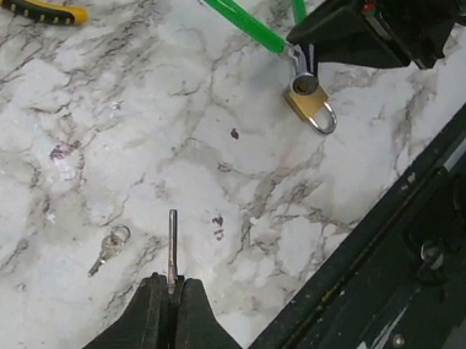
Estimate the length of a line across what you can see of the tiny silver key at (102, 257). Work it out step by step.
True span ≈ 4.5 cm
Opposite edges: (89, 276), (125, 226)
Apparent span = √((125 - 89)² + (276 - 226)²) = 62 px
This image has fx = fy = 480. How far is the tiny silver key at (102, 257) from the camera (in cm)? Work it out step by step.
Depth = focal length × true span / apparent span = 480 × 4.5 / 62 = 34.8 cm
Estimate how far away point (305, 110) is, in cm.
43.9
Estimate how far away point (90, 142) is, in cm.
35.8
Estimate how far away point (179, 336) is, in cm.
9.7
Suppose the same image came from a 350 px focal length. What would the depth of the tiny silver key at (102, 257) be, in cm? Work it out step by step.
Depth = focal length × true span / apparent span = 350 × 4.5 / 62 = 25.4 cm
